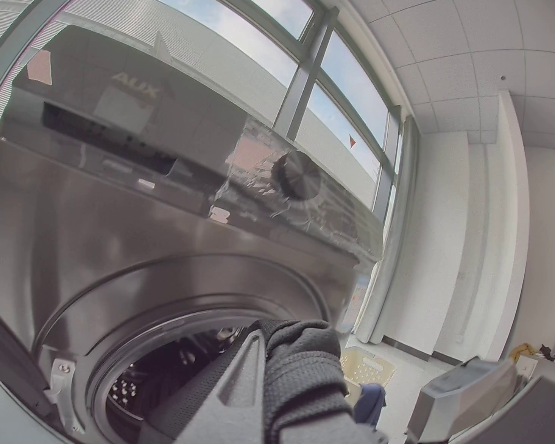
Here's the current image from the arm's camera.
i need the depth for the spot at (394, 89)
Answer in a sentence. From where the picture was taken, the spot at (394, 89) is about 187.1 centimeters away.
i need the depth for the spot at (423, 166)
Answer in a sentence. From where the picture was taken, the spot at (423, 166) is about 217.5 centimeters away.
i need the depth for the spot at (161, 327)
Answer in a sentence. From where the picture was taken, the spot at (161, 327) is about 15.7 centimeters away.
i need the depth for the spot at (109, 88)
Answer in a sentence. From where the picture was taken, the spot at (109, 88) is about 10.4 centimeters away.
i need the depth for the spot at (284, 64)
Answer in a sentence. From where the picture was taken, the spot at (284, 64) is about 114.4 centimeters away.
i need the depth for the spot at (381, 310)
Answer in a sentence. From where the picture was taken, the spot at (381, 310) is about 190.5 centimeters away.
